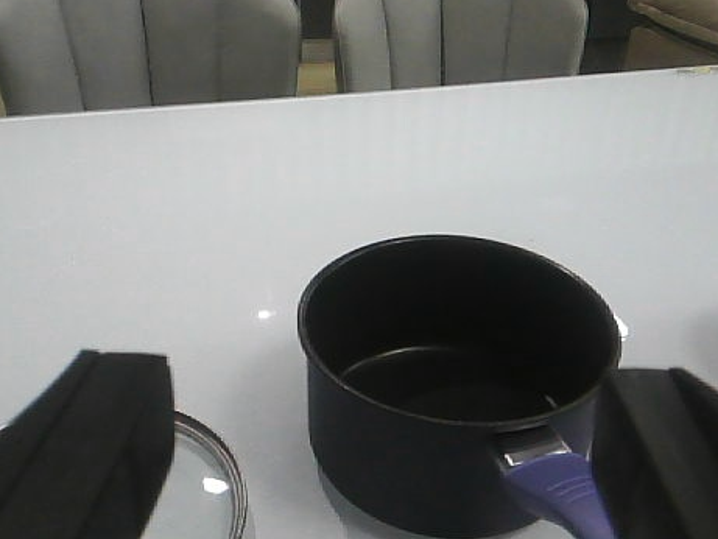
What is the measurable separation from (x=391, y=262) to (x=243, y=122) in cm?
42.1

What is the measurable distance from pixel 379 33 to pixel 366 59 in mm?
54

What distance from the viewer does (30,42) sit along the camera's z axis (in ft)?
3.559

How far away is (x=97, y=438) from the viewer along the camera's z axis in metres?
0.089

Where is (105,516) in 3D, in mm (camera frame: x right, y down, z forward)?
(-27, 26, 84)

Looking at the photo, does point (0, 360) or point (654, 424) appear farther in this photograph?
point (0, 360)

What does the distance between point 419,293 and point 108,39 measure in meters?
0.893

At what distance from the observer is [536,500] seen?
1.017 feet

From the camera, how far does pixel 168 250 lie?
24.00 inches

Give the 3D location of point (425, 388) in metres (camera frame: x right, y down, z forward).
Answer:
(0.042, 0.074, 0.481)

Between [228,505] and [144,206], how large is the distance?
0.336m

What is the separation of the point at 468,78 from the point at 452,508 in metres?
1.087

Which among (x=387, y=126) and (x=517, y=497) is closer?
(x=517, y=497)

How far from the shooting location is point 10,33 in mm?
1056

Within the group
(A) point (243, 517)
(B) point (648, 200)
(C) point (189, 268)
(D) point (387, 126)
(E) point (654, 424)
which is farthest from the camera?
(D) point (387, 126)

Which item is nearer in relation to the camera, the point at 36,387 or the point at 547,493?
the point at 547,493

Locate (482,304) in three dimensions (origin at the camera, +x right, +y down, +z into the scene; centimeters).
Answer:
(7.8, 2.2, 48.0)

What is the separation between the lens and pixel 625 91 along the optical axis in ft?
3.131

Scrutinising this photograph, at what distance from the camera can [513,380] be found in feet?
1.576

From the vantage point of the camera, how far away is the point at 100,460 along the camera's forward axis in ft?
0.283

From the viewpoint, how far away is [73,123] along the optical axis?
81.0 centimetres

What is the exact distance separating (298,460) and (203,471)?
51 millimetres

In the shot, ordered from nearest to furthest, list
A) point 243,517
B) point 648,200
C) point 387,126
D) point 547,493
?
point 547,493
point 243,517
point 648,200
point 387,126
